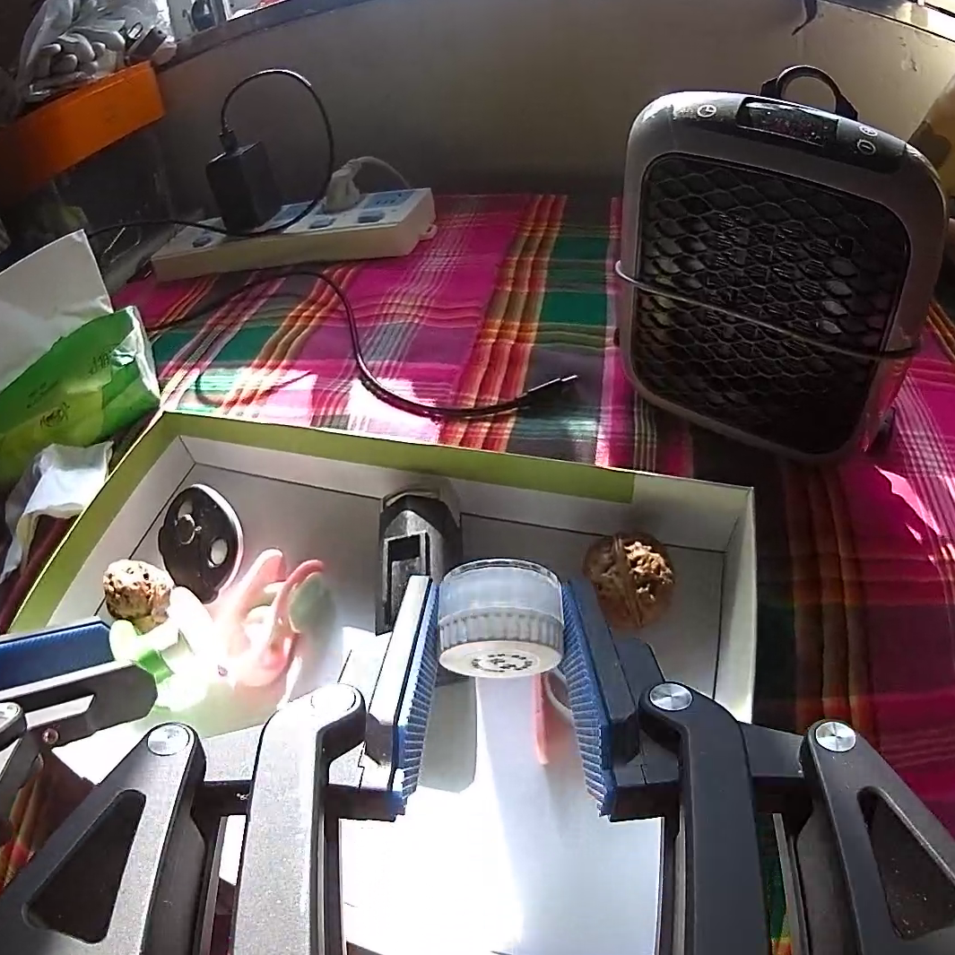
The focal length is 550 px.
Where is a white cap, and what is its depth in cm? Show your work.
Location: (499, 616)
Edges: (438, 619), (563, 619)
Size in the image = 563 - 438 = 125 px
Actual size: about 2.5 cm
Distance from the camera = focal length * actual size / size in the image = 550 * 2.5 / 125 = 11.0 cm
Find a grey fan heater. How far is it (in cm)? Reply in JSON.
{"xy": [768, 275], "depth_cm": 15.7}
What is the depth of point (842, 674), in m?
0.14
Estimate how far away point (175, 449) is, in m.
0.23
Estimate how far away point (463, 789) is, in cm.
13.6
